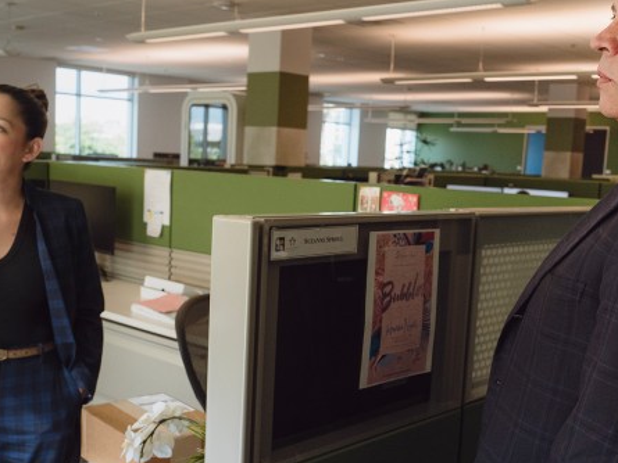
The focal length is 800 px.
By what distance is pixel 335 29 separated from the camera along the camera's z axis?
9.78m

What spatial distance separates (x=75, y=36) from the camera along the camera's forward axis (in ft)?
38.1

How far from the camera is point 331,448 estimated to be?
1221 mm

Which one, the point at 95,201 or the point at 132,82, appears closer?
the point at 95,201

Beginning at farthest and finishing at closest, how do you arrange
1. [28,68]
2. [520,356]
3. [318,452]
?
[28,68], [318,452], [520,356]

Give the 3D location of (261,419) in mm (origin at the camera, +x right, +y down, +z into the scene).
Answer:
(-67, 266, 1114)

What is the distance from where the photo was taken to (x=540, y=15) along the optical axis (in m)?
8.14

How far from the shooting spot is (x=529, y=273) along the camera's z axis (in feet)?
5.46

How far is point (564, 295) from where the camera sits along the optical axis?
92cm

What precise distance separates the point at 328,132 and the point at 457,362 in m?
21.4

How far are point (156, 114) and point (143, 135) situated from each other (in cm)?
54

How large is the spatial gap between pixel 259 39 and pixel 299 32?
1.69ft

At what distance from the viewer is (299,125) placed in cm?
1026

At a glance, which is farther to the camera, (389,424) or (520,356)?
(389,424)

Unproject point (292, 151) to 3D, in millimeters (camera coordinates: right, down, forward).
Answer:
(-213, -1017, 10214)

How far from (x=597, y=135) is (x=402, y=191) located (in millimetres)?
16494

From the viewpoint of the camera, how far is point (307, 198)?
316 centimetres

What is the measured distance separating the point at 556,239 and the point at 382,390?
663mm

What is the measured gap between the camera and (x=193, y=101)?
1241 centimetres

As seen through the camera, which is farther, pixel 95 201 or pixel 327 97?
pixel 327 97

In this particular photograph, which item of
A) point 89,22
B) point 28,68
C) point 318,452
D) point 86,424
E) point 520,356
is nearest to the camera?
point 520,356

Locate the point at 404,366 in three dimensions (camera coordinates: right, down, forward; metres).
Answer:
(0.16, 0.23, 1.35)

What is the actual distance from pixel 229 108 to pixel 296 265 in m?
11.0
